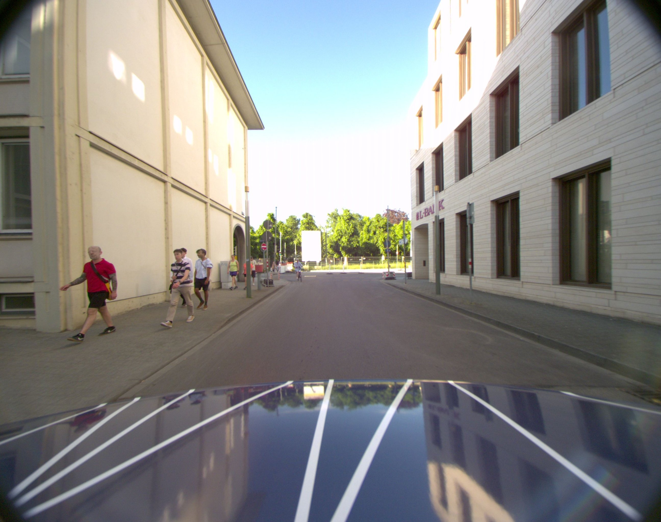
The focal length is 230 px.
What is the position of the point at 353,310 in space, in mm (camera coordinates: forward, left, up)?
(7800, -719, -1583)

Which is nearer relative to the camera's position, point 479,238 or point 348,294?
point 479,238

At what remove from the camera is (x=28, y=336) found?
4.72 metres

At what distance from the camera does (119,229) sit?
6.14 meters

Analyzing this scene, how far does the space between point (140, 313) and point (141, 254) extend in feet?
5.64

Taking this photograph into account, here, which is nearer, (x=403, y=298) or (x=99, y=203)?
(x=99, y=203)

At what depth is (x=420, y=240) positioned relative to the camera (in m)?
16.6

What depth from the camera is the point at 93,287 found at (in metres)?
4.47

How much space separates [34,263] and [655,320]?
1223cm

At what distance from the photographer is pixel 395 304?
29.7 feet

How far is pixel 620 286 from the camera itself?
505cm

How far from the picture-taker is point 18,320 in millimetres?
4879

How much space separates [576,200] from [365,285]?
10222mm

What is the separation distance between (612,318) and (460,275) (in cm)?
617

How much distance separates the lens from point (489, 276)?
9.10 meters

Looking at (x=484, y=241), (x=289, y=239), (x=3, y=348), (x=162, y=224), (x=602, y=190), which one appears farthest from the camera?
(x=289, y=239)

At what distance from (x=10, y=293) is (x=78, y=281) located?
156cm

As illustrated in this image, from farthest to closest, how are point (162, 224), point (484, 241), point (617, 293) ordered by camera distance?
point (484, 241), point (162, 224), point (617, 293)

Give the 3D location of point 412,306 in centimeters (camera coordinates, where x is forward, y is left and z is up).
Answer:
(859, -298, -158)

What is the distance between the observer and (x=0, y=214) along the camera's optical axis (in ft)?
16.1

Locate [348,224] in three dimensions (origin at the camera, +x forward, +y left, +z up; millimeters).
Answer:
(41579, -3050, 7013)

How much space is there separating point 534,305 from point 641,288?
2564mm

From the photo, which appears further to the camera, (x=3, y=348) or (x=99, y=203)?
(x=99, y=203)
